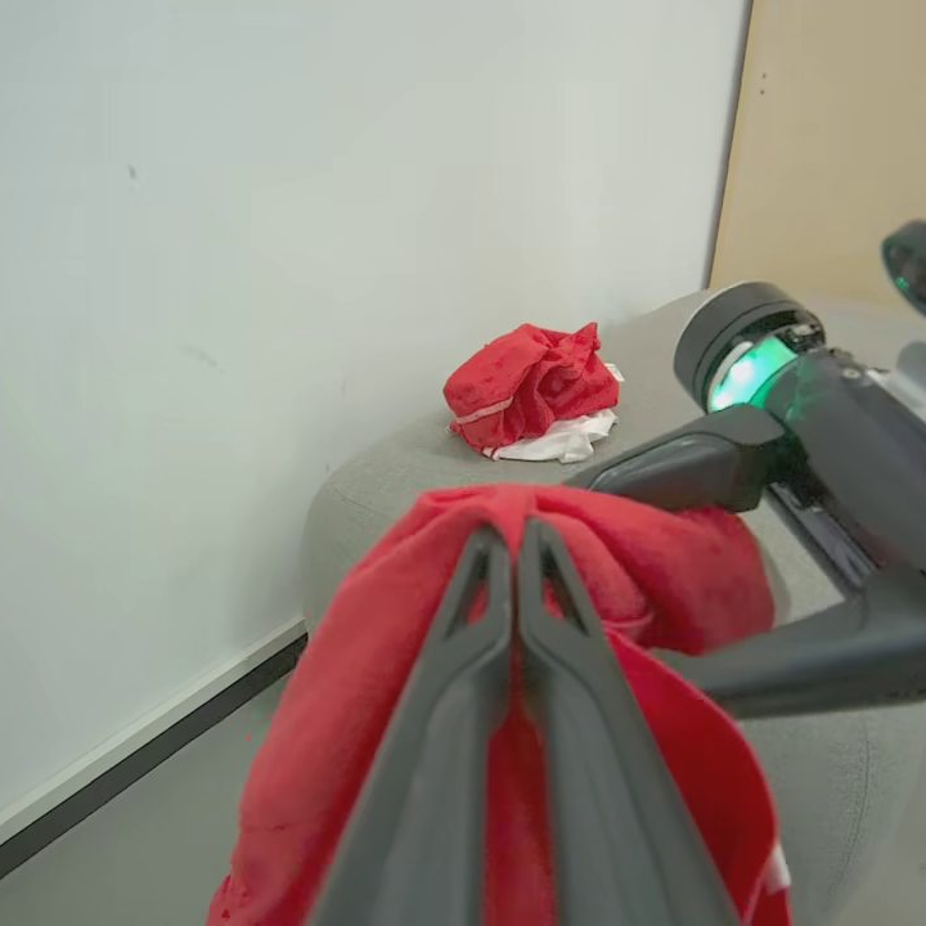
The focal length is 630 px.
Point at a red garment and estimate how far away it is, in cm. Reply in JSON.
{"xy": [534, 381], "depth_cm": 56.3}
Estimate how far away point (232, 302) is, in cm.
62.6
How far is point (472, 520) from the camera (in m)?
0.10
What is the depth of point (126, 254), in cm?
53.3
